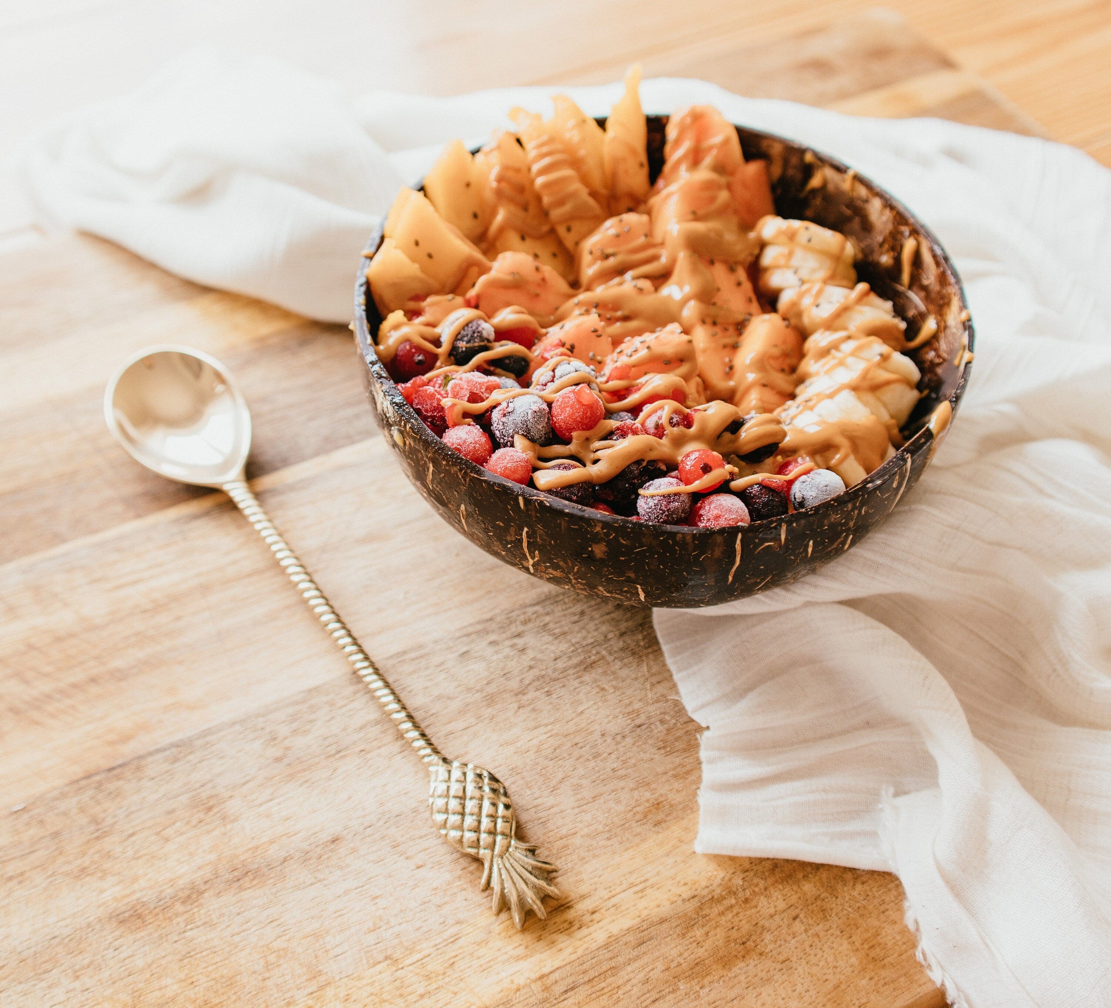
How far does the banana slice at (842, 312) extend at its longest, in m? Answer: Approximately 0.029 meters.
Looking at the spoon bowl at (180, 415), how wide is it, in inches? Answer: I'd say 1.5 inches.
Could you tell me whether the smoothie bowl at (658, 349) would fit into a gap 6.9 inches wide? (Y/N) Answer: Y.
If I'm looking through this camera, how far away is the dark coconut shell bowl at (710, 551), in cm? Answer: Close to 28.7 centimeters.
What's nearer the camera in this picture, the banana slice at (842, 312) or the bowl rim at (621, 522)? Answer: The bowl rim is in front.
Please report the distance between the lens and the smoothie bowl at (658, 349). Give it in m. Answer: Maybe 0.324 meters.
